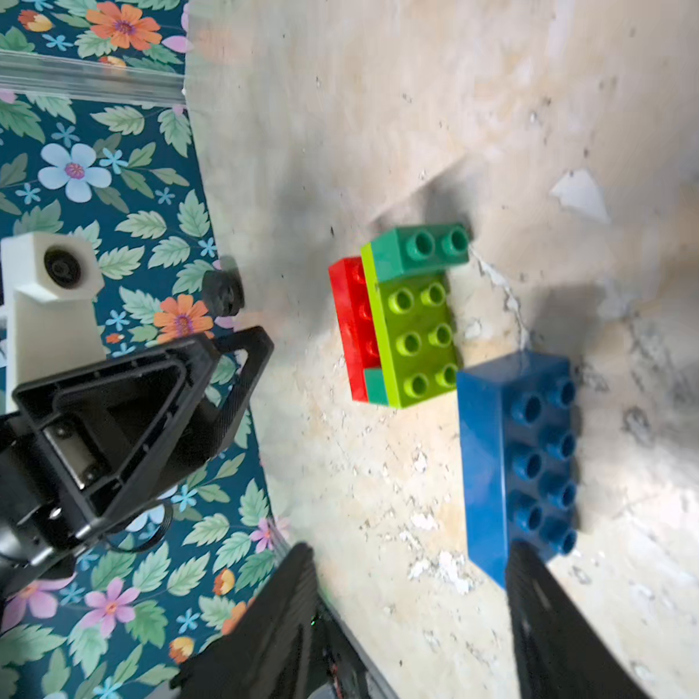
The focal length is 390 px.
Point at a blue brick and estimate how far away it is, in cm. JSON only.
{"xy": [515, 391], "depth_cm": 11.1}
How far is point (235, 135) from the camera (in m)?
0.43
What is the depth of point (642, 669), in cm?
12.2
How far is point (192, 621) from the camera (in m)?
0.69
